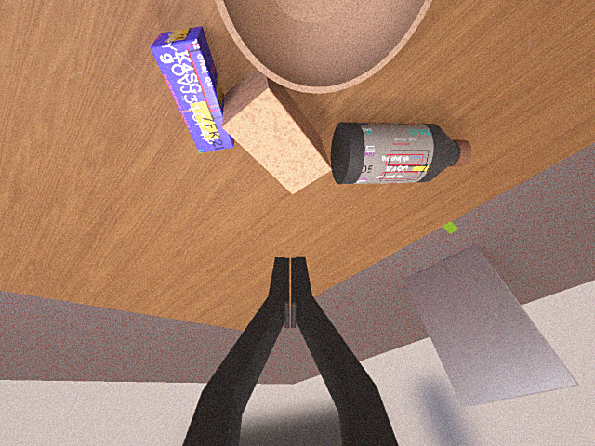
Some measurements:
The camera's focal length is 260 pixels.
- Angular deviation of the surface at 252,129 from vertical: 90 deg
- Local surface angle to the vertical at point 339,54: 32 deg
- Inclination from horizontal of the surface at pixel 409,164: 13 deg
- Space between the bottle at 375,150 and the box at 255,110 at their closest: 1.5 cm
